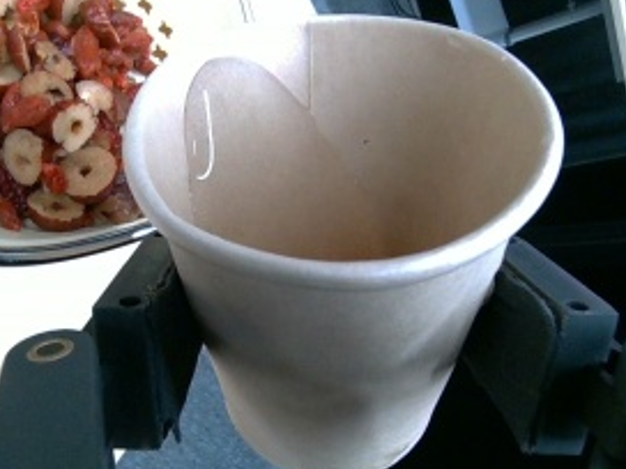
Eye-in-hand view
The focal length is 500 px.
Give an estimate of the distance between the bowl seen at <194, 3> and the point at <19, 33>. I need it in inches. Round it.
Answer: About 3 in.
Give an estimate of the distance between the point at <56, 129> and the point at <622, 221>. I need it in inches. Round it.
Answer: About 49 in.
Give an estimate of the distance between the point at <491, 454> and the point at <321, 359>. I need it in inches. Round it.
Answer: About 44 in.
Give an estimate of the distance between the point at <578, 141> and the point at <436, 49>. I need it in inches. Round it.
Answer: About 84 in.
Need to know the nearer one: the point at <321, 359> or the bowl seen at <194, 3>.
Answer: The point at <321, 359>, it seems.
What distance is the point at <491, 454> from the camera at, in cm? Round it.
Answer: Roughly 102 cm from the viewpoint.
